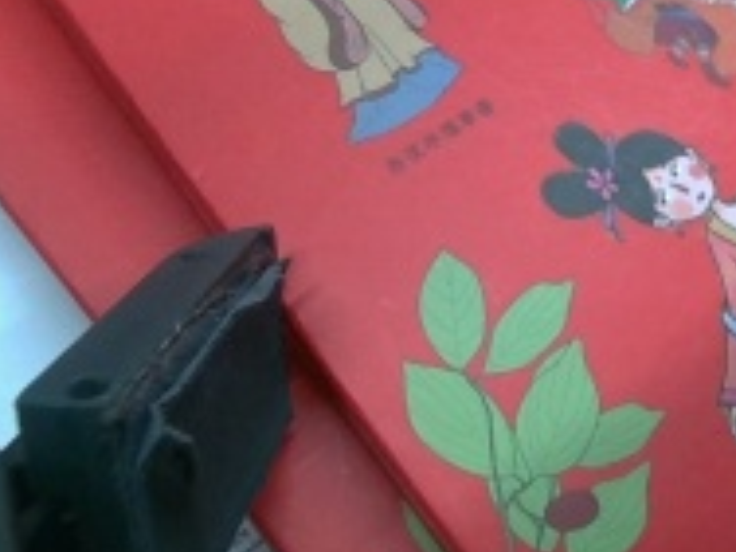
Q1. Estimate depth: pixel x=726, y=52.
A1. around 10.2 cm

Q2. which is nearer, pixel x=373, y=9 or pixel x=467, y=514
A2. pixel x=467, y=514

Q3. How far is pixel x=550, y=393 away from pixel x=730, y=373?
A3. around 2.0 cm

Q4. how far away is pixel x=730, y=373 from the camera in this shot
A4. around 8.7 cm

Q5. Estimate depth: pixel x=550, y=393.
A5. around 8.7 cm

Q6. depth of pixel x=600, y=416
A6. around 8.6 cm

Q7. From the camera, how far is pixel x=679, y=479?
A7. around 8.4 cm

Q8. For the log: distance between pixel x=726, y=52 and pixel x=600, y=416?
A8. around 5.1 cm

